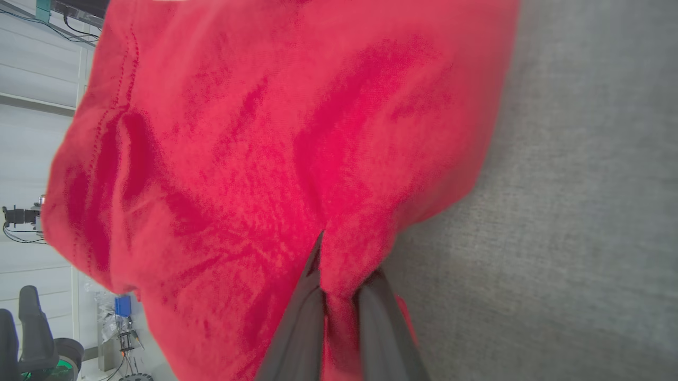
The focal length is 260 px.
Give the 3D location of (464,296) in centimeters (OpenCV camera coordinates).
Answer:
(4.3, 3.0, 8.9)

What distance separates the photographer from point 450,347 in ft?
0.298

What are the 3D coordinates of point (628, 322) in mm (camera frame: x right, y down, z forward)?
(70, 28, 59)

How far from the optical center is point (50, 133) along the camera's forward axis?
5.104ft

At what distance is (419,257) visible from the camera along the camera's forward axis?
0.326 ft

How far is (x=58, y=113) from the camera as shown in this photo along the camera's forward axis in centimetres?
156.2

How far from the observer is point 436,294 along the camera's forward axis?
3.74 inches

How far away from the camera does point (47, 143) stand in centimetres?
155.3

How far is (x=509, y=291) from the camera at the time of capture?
81 millimetres

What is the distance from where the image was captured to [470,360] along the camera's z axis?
8.6 centimetres

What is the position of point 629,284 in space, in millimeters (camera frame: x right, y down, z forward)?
(69, 18, 59)

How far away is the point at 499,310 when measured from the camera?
0.082m
